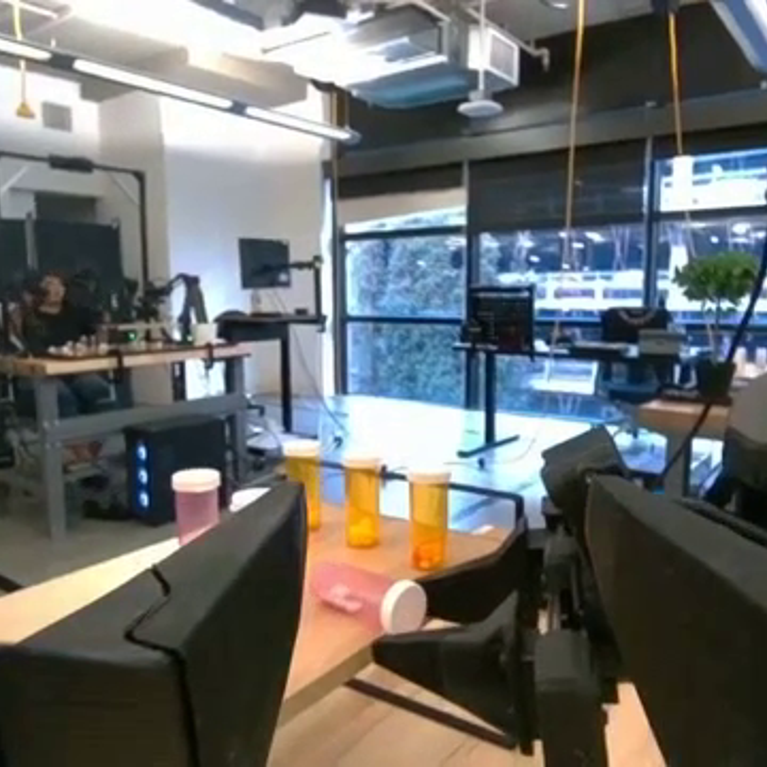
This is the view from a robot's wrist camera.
* **the pink bottle seen at (382, 599) left-right relation to gripper:** left
* **the pink bottle seen at (382, 599) forward offset from fingertips along the gripper's axis (m):** 0.218
* **vertical TCP jog to the pink bottle seen at (382, 599) in wrist frame (m):** down: 0.180
